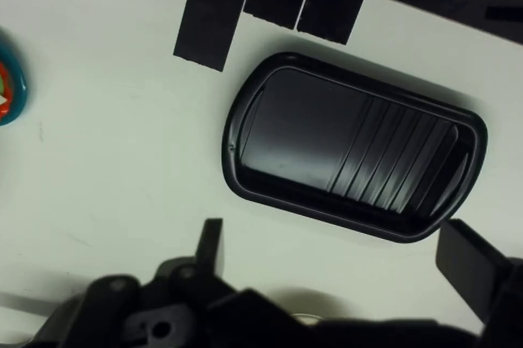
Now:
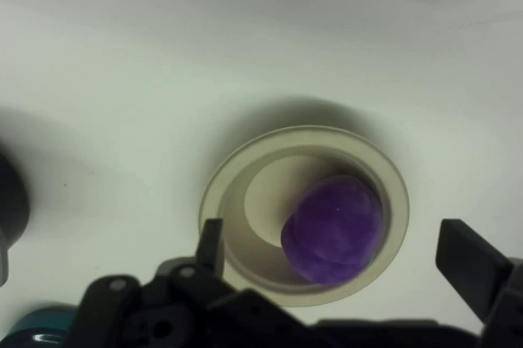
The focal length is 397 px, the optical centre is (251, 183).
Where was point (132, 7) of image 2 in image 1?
hidden
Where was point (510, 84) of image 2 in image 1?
[421, 285]
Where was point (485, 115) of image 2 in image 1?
[408, 300]
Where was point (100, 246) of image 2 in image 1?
out of view
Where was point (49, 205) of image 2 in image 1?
hidden
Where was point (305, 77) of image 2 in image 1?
[300, 278]
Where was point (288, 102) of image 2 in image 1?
[290, 290]
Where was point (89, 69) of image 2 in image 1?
hidden
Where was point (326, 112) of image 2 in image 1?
[313, 295]
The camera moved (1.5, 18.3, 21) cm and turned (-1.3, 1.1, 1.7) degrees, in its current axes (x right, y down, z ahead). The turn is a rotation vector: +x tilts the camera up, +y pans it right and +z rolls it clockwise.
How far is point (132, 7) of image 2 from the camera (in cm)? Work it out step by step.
Match in image 1: hidden, so can't triangulate
Estimated depth: about 26.8 cm
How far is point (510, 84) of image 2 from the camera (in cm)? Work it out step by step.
Match in image 1: (421, 285)
Lens distortion: small
Corrected for the turn = (421, 285) rotated by (1.3, -1.1, -1.7) degrees = (414, 270)
Parallax in y = 270 - 84 = 186 px
Pixels from centre = 270 - 183 = 87 px
Depth = (focal length * move down - pixels from centre * move ahead) / parallax = (397 * 18.3 - 87 * 21) / 186 = (7265.1 - 1827) / 186 = 5438.1 / 186 = 29.2 cm
